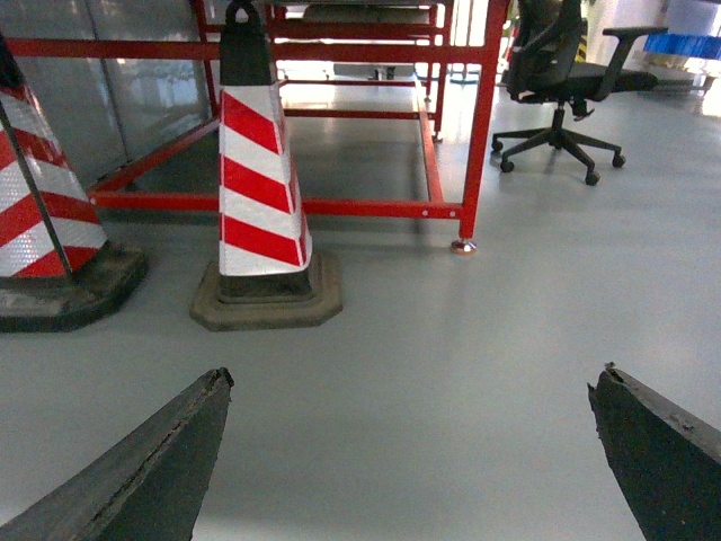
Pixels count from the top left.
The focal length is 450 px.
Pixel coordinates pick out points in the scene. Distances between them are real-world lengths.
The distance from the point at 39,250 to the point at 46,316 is 14.9 cm.
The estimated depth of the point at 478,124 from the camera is 118.6 cm.
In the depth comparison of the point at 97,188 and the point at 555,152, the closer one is the point at 97,188.
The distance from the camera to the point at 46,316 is 100.7 cm.
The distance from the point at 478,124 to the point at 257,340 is 78.5 cm.
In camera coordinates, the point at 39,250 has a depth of 101.9 cm.
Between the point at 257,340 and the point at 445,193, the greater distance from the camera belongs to the point at 445,193.
